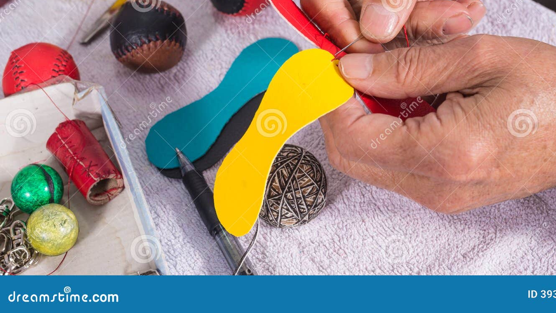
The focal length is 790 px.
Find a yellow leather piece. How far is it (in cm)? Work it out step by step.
Location: (272, 132)
Edges: (220, 220), (328, 52)
Span in pixels = sqrt((328 - 220)**2 + (220 - 52)**2) = 200 px
Actual span ~ 10.1 cm
Distance from the camera = focal length * actual span / span in pixels = 790 * 10.1 / 200 = 39.9 cm
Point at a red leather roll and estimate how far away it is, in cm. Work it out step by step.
Location: (85, 162)
Edges: (59, 124), (112, 198)
Span in pixels = sqrt((112 - 59)**2 + (198 - 124)**2) = 91 px
Actual span ~ 4.5 cm
Distance from the camera = focal length * actual span / span in pixels = 790 * 4.5 / 91 = 39.1 cm
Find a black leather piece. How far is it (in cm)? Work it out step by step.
Location: (223, 137)
Edges: (170, 178), (263, 95)
Span in pixels = sqrt((263 - 170)**2 + (178 - 95)**2) = 125 px
Actual span ~ 7.0 cm
Distance from the camera = focal length * actual span / span in pixels = 790 * 7.0 / 125 = 44.2 cm
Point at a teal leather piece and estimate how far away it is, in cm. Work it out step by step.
Location: (216, 104)
Edges: (150, 162), (289, 41)
Span in pixels = sqrt((289 - 150)**2 + (162 - 41)**2) = 184 px
Actual span ~ 10.5 cm
Distance from the camera = focal length * actual span / span in pixels = 790 * 10.5 / 184 = 45.1 cm
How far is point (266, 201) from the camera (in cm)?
40.0
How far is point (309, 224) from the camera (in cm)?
41.5
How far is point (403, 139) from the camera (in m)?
0.38
